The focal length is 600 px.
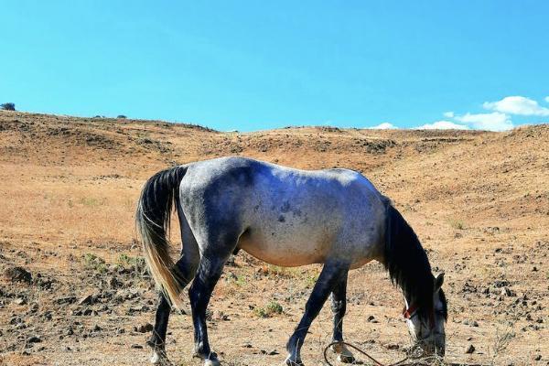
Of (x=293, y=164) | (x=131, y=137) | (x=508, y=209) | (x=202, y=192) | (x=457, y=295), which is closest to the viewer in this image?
(x=202, y=192)

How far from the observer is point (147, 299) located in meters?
8.63

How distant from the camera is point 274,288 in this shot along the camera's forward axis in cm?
1049

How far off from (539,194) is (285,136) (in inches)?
922

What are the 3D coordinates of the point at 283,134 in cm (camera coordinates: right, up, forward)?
(65, 358, 4444)

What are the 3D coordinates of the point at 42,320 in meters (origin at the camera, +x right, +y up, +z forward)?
(-2.82, -1.68, 7.25)

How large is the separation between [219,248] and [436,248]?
1176 centimetres

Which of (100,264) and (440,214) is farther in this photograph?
(440,214)

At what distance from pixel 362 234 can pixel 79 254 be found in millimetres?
8344

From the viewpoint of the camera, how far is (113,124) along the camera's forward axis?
170 feet

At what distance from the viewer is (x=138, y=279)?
1002 centimetres

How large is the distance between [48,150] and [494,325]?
33.5 metres

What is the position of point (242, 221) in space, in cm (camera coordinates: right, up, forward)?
(-30, -35, 543)

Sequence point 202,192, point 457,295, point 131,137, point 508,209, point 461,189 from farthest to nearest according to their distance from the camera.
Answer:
point 131,137 > point 461,189 > point 508,209 > point 457,295 > point 202,192

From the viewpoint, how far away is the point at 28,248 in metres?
12.7

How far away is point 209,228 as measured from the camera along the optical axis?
5410 millimetres

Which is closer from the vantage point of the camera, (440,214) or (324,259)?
(324,259)

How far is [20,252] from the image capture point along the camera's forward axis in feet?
39.1

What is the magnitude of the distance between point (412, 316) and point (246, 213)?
1850 millimetres

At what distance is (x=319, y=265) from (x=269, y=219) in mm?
8235

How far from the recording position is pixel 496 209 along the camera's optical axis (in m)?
22.1

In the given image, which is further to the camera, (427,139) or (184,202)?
(427,139)

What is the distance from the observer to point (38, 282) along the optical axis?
9.31 metres
